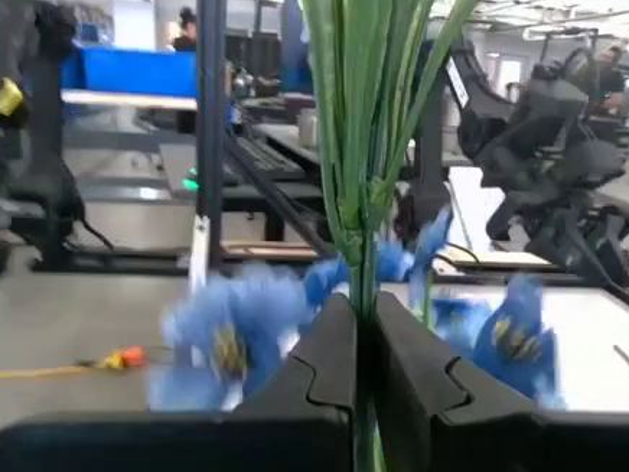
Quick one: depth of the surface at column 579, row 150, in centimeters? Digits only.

49.0

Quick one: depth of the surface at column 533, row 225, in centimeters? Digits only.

50.0

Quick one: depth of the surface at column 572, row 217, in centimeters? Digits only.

48.3

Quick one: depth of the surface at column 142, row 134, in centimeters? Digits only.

301.7

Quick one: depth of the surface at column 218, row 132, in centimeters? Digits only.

69.3

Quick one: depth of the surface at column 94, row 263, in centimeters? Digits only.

75.6

